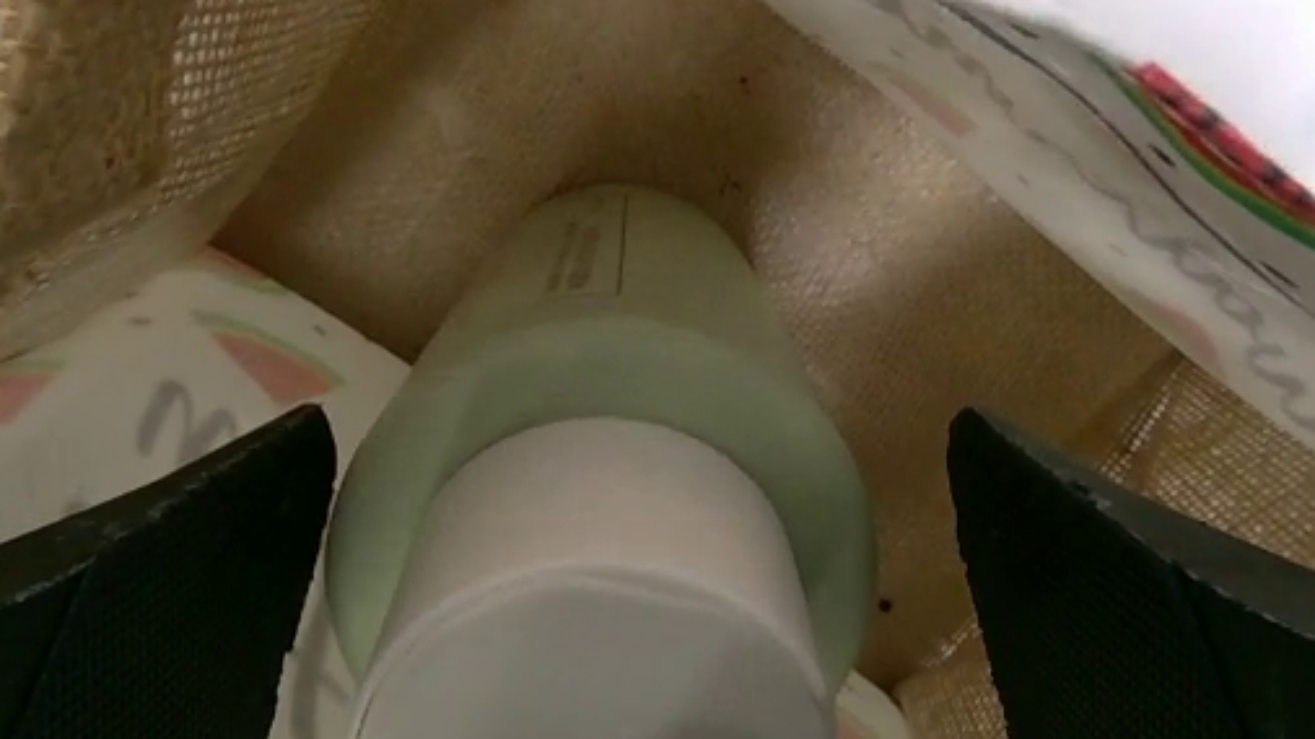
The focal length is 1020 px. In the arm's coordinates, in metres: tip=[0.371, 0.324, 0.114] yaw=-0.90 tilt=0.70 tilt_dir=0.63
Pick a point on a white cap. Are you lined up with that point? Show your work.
White cap: at (595, 714)
Spot straight below the gripper: (635, 418)
Gap right in the image: about -0.005 m
Gap up in the image: about -0.013 m
Image right, in the arm's axes = (cos(yaw), sin(yaw)) = (cos(-0.90), sin(-0.90)) = (0.622, -0.783)
Image up, in the arm's axes = (-sin(yaw), cos(yaw)) = (0.783, 0.622)
Move = gap right * image right + gap up * image up = -0.005 * (0.622, -0.783) + (-0.013) * (0.783, 0.622) = (-0.013, -0.004) m
Goal = tip + move = (0.371, 0.324) + (-0.013, -0.004) = (0.358, 0.320) m
Distance to move = sqrt((-0.013)^2 + (-0.004)^2) = 0.014 m
Lined up (within 0.02 m)? 0.014 < 0.02, so yes
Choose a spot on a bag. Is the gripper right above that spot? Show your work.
Bag: at (501, 40)
Spot straight below the gripper: (635, 418)
Gap right in the image: about -0.029 m
Gap up in the image: about 0.059 m
Image right, in the arm's axes = (cos(yaw), sin(yaw)) = (cos(-0.90), sin(-0.90)) = (0.622, -0.783)
Image up, in the arm's axes = (-sin(yaw), cos(yaw)) = (0.783, 0.622)
Move = gap right * image right + gap up * image up = -0.029 * (0.622, -0.783) + 0.059 * (0.783, 0.622) = (0.028, 0.059) m
Goal = tip + move = (0.371, 0.324) + (0.028, 0.059) = (0.399, 0.383) m
Distance to move = sqrt(0.028^2 + 0.059^2) = 0.065 m
Lined up (within 0.02 m)? 0.065 >= 0.02, so no
